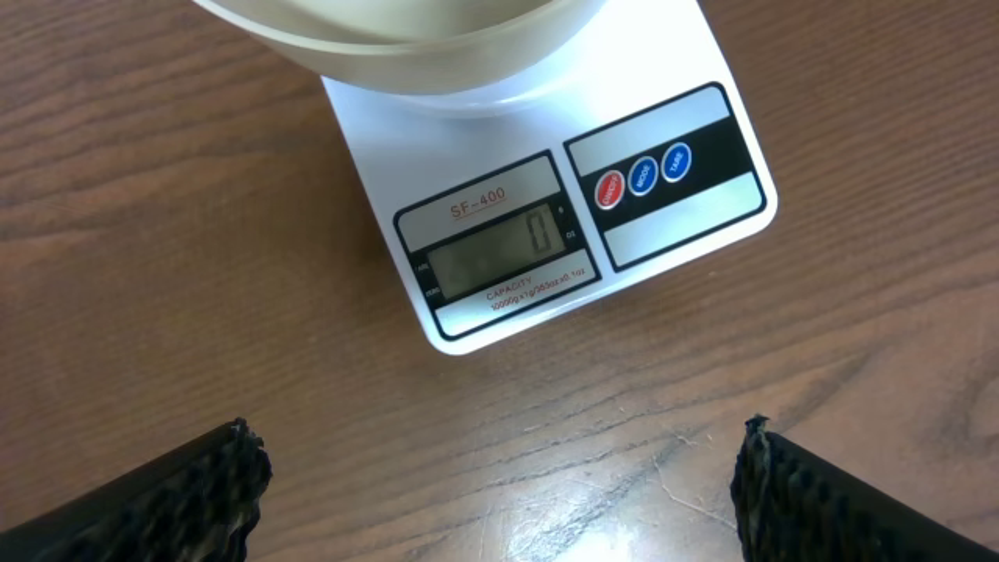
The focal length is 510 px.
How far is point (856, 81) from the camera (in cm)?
21.8
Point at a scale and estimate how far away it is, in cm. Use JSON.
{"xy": [564, 178], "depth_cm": 19.9}
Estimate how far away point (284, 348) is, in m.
0.217
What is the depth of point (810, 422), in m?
0.207
